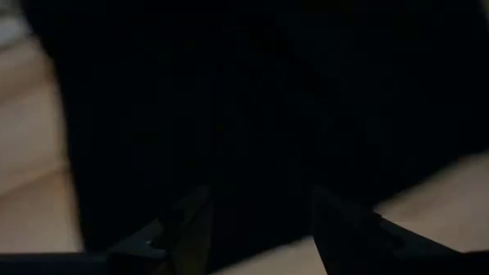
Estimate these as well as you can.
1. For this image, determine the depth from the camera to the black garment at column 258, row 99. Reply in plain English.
The black garment sits 9.4 inches from the camera.
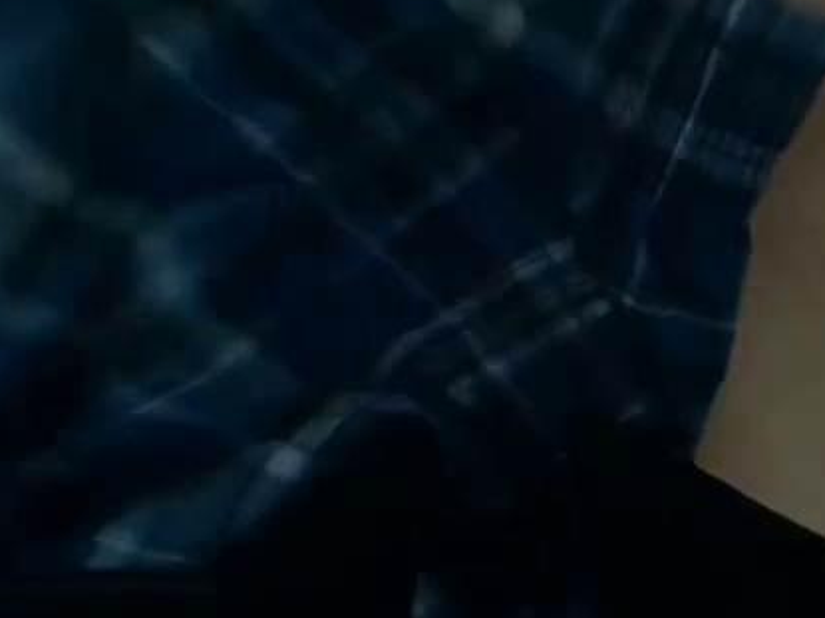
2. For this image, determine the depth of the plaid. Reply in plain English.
The plaid sits 4.7 inches from the camera.
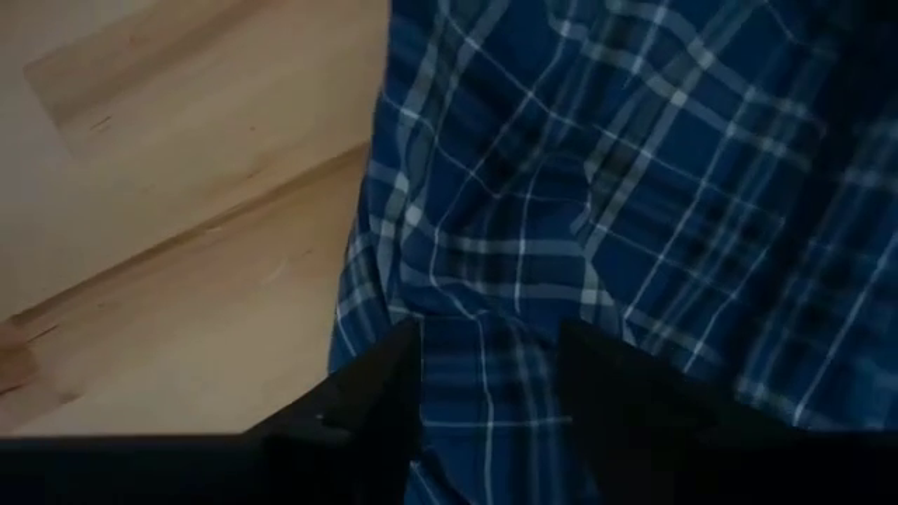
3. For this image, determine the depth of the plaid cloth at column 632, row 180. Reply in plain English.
The plaid cloth sits 8.0 inches from the camera.
